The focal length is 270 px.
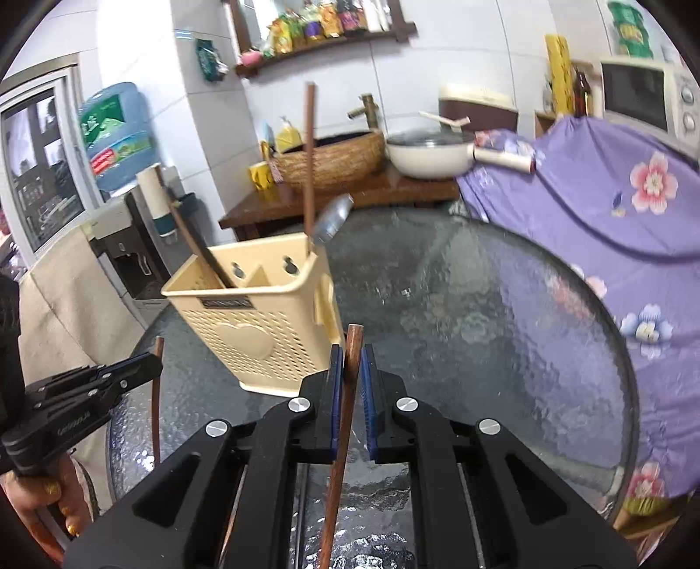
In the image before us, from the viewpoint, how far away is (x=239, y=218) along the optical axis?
83.3cm

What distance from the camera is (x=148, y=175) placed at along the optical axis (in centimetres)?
59.9

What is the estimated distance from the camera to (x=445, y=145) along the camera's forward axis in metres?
0.613

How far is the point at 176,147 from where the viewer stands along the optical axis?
742 millimetres

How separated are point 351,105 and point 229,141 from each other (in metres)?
0.517

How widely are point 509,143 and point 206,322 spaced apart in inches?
31.20

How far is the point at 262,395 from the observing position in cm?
27.5

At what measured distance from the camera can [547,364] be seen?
0.740 feet

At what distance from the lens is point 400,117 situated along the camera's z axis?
0.951 meters

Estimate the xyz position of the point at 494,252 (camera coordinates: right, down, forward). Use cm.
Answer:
(23.9, -4.9, 39.9)

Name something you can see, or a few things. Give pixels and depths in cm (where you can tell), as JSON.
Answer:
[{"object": "round textured glass table", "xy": [481, 307]}, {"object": "holder", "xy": [258, 324], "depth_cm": 19.6}]

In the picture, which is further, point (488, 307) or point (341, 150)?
point (341, 150)

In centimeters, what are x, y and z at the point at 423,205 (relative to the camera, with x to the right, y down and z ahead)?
(21.5, -22.4, 73.9)

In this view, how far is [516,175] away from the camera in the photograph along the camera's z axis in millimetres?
570

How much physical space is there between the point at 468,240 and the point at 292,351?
369 mm

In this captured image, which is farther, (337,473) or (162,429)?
(162,429)

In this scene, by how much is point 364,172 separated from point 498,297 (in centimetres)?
60.6

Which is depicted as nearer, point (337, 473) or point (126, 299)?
point (337, 473)
